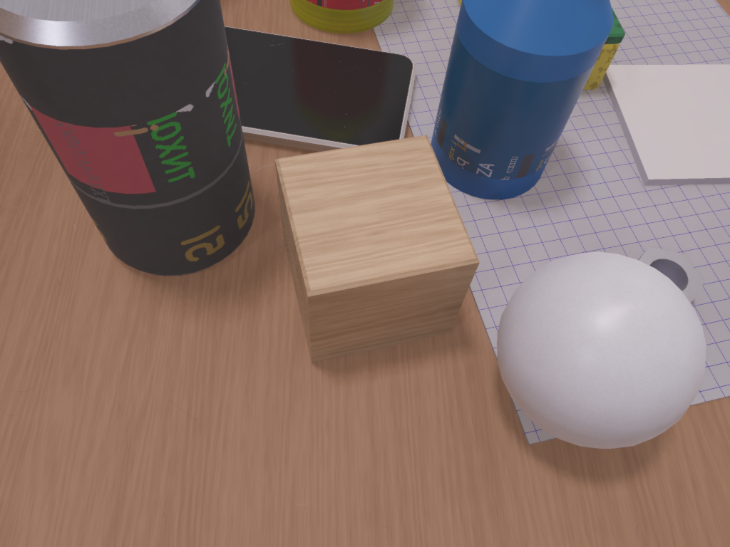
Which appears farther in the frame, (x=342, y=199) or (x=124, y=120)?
(x=342, y=199)

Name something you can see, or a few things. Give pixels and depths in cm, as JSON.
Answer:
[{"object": "ball", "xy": [601, 350], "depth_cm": 17.4}]

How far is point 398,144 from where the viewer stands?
0.218 metres

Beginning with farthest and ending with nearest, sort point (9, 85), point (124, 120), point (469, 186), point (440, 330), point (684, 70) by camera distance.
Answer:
point (684, 70)
point (9, 85)
point (469, 186)
point (440, 330)
point (124, 120)

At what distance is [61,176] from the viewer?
0.897 ft

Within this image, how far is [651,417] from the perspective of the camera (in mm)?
178

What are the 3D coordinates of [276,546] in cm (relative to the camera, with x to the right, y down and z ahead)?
(-3.0, 9.2, 20.0)

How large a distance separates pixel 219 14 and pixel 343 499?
6.45 inches

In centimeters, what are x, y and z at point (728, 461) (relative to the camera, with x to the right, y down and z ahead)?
(13.7, 7.1, 22.3)

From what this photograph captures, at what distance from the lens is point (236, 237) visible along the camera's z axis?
0.248 meters

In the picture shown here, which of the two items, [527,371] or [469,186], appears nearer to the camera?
[527,371]

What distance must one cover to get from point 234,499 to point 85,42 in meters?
0.151

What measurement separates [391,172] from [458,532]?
0.419 ft

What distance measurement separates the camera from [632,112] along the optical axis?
307mm

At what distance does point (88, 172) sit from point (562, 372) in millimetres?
162

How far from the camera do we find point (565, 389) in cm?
18.0

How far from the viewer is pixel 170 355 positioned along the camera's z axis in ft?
0.762

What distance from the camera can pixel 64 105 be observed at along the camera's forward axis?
0.542 ft
